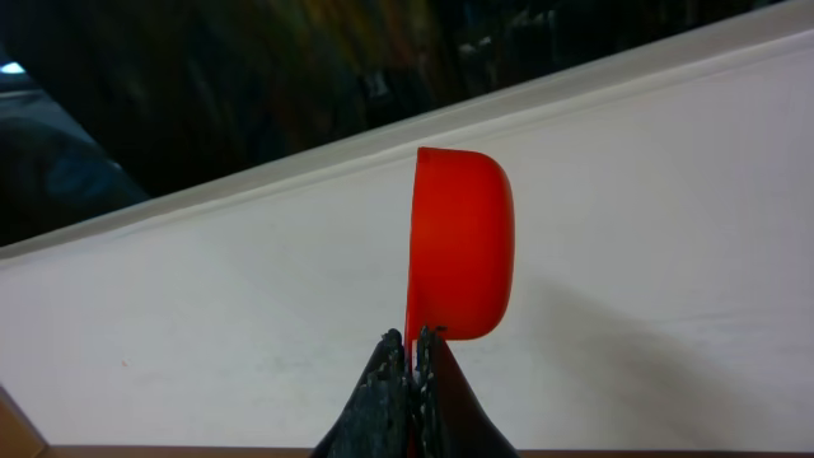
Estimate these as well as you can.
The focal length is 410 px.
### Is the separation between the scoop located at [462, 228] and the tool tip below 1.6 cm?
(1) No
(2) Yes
(1) No

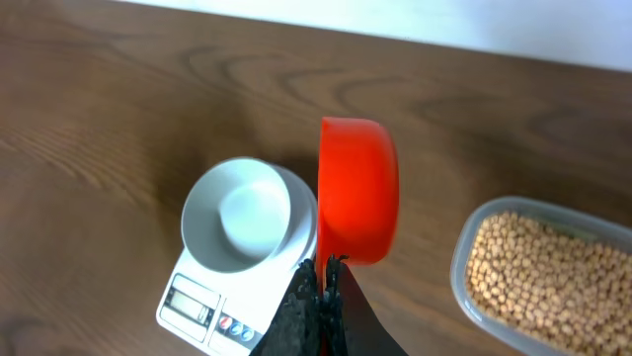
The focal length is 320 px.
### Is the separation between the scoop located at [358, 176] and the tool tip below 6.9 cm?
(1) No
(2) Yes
(2) Yes

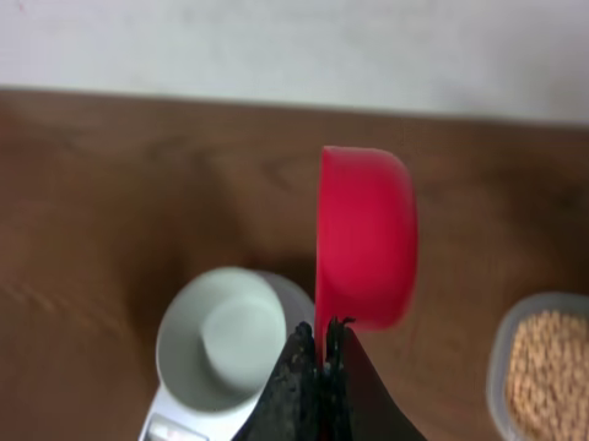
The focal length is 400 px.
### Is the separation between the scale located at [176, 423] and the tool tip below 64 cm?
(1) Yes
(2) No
(1) Yes

